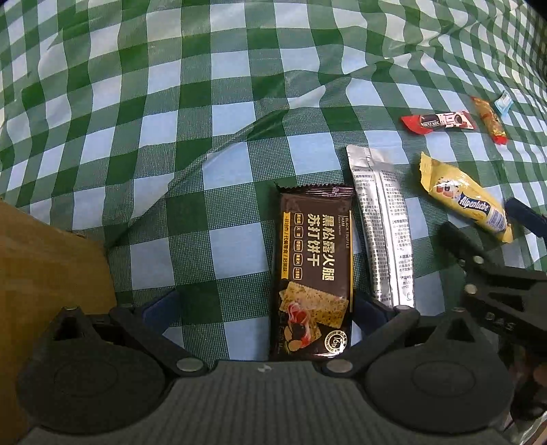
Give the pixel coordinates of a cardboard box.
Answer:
(48, 281)

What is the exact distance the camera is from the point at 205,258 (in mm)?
150

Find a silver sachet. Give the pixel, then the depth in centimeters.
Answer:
(383, 226), 14.7 centimeters

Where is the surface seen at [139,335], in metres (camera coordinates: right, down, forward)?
(-0.041, 0.035, 0.070)

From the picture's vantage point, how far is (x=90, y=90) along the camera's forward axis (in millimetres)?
171

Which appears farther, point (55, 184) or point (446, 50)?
point (446, 50)

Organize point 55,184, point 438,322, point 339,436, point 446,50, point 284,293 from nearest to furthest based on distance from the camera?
1. point 339,436
2. point 438,322
3. point 284,293
4. point 55,184
5. point 446,50

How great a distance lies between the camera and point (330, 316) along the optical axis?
12.8 cm

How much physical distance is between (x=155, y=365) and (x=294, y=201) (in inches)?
4.45

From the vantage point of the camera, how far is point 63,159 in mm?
167

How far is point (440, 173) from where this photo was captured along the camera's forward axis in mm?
152

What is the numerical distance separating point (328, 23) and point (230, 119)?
0.15 metres

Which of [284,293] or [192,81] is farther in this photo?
[192,81]

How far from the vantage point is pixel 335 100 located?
7.05 inches

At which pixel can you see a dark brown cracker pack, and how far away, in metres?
(313, 270), 0.134 metres

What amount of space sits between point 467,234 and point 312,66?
18.9cm

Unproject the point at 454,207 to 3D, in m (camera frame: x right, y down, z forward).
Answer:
(0.141, -0.016, 0.151)

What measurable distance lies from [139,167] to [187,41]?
0.413 ft

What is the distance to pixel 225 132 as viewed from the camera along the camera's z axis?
0.17m

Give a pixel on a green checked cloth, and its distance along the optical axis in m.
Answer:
[219,144], 0.167 m

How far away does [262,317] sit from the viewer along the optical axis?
141 millimetres
